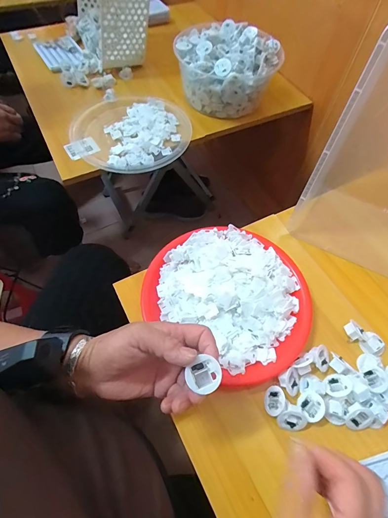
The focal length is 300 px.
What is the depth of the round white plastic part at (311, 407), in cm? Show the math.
Edges: (303, 392), (321, 420)
Physical span ≈ 3.9 cm
Span in pixels = √((321 - 303)² + (420 - 392)²) = 33 px
Distance = focal length · physical span / span in pixels = 300 · 3.9 / 33 = 35.5 cm
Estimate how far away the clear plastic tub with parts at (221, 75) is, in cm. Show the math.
Edges: (174, 54), (284, 54)
Physical span ≈ 24.1 cm
Span in pixels = 284 - 174 = 110 px
Distance = focal length · physical span / span in pixels = 300 · 24.1 / 110 = 65.7 cm
